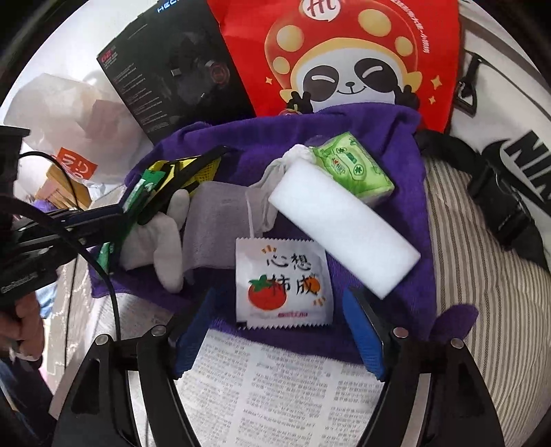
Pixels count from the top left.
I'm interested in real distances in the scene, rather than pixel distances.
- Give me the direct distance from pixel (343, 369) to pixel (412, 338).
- 6.7 cm
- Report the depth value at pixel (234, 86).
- 19.9 cm
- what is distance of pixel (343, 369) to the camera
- 11.2 cm
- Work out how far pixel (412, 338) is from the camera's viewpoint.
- 6.5 cm
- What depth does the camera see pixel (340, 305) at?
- 12.9 cm
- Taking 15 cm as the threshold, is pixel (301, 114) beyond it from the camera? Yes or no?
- yes
